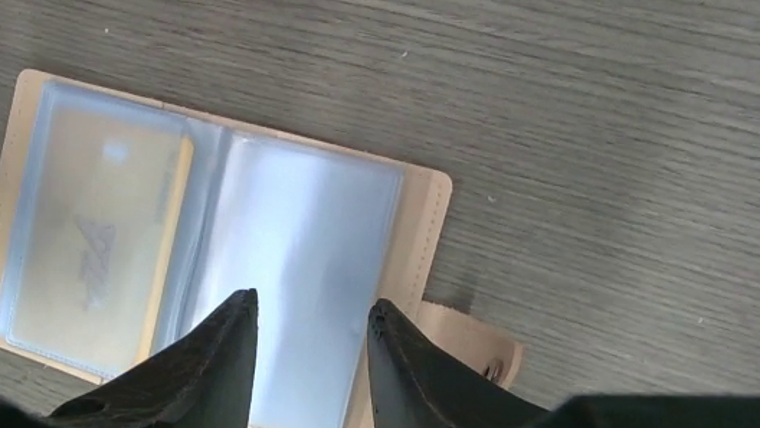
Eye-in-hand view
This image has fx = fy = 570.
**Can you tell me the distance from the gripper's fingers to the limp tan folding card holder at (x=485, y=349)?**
50 millimeters.

